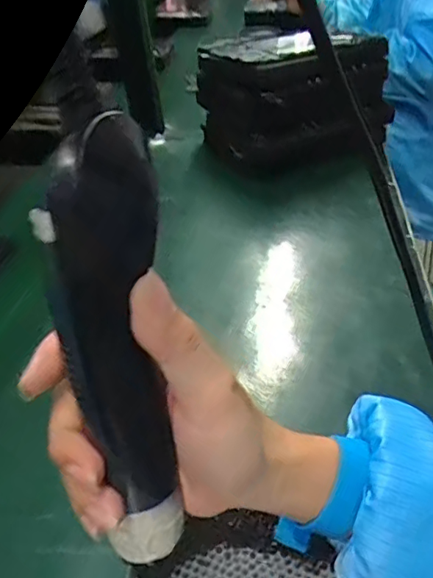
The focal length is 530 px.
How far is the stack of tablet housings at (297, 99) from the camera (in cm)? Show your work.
Endpoints: (197, 103), (387, 104)
True size ~ 26.8 cm
Size in pixels = sqrt((387 - 197)**2 + (104 - 103)**2) = 190 px
Depth = focal length * true size / size in pixels = 530 * 26.8 / 190 = 74.8 cm
